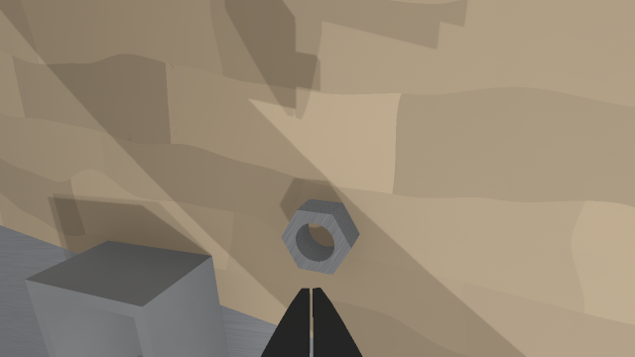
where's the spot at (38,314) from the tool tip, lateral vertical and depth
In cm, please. 16.8 to the left, then 7.2 down, then 8.9 forward
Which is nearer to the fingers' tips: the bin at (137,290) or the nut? nut
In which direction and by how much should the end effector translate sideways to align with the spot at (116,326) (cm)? 14.5 to the left
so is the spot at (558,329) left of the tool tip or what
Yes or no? no
